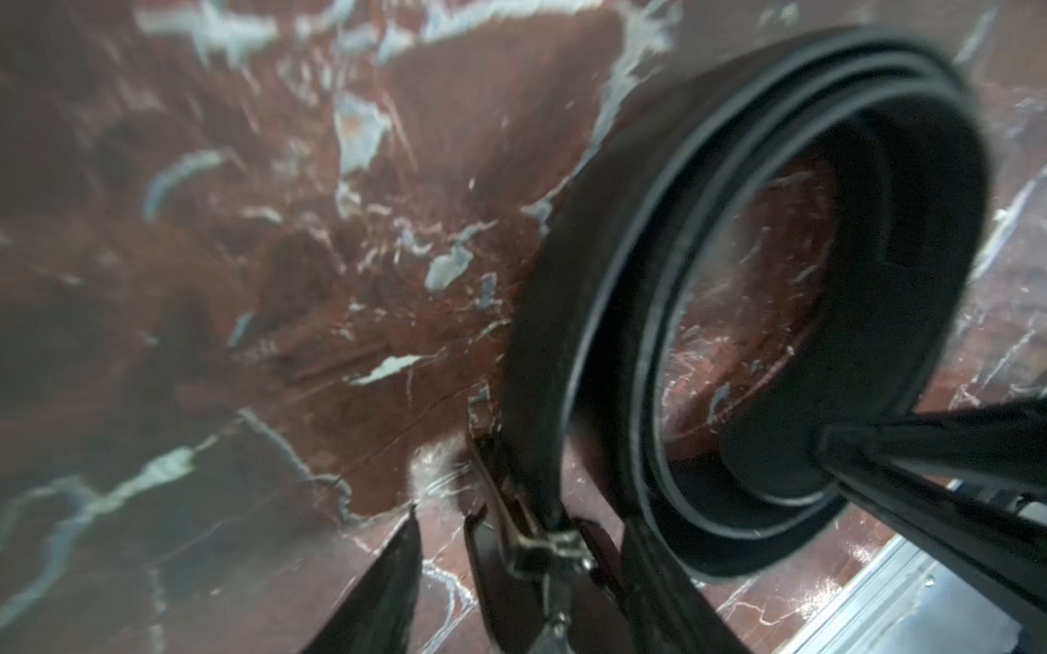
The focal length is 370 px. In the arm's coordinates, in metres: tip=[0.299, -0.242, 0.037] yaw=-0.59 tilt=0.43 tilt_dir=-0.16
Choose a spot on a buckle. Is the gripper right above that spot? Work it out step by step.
Buckle: pixel (544, 544)
Going straight down, the gripper lands at: (523, 532)
Gap right in the picture ≈ -0.003 m
Gap up in the picture ≈ 0.016 m (measured parallel to the ground, though from here the point appears below the landing spot)
Picture right, in the arm's axes = (cos(yaw), sin(yaw)) = (cos(-0.59), sin(-0.59)) = (0.831, -0.556)
Picture up, in the arm's axes = (-sin(yaw), cos(yaw)) = (0.556, 0.831)
Move = gap right × picture right + gap up × picture up = -0.003 × (0.831, -0.556) + 0.016 × (0.556, 0.831) = (0.006, 0.015) m
Target = tip + move = (0.299, -0.242) + (0.006, 0.015) = (0.305, -0.227) m
Length of the move = √(0.006² + 0.015²) = 0.016 m
Lined up (within 0.02 m)? 0.016 < 0.02, so yes
